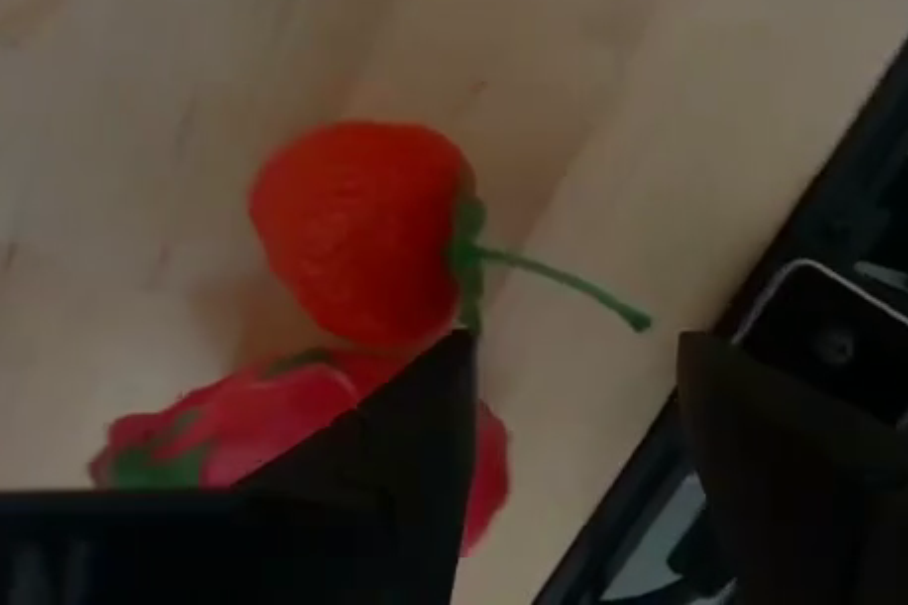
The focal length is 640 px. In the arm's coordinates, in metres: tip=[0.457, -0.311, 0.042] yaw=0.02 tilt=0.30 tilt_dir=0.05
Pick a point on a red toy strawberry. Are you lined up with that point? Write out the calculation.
Red toy strawberry: pixel (367, 209)
Spot straight below the gripper: (513, 282)
Gap right in the picture: about -0.031 m
Gap up in the picture: about 0.026 m
Picture right, in the arm's axes = (cos(yaw), sin(yaw)) = (cos(0.02), sin(0.02)) = (1.000, 0.020)
Picture up, in the arm's axes = (-sin(yaw), cos(yaw)) = (-0.020, 1.000)
Move = gap right * picture right + gap up * picture up = -0.031 * (1.000, 0.020) + 0.026 * (-0.020, 1.000) = (-0.032, 0.025) m
Goal = tip + move = (0.457, -0.311) + (-0.032, 0.025) = (0.425, -0.286) m
Length of the move = sqrt((-0.032)^2 + 0.025^2) = 0.041 m
Lined up (within 0.02 m)? 0.041 >= 0.02, so no
